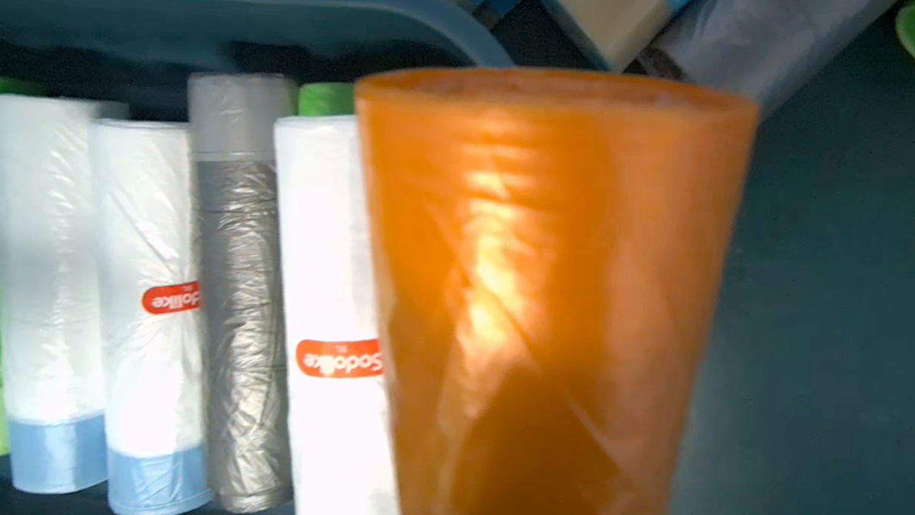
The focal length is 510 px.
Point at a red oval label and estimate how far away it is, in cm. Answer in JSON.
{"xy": [324, 358], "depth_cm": 14.2}
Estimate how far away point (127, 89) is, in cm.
22.2
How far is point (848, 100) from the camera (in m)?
0.196
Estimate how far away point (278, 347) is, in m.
0.195
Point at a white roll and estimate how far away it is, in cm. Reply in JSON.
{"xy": [138, 151], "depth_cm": 18.3}
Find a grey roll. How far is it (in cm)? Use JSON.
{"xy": [238, 104], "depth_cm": 17.9}
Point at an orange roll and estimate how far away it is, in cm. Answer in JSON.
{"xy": [554, 189], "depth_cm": 5.1}
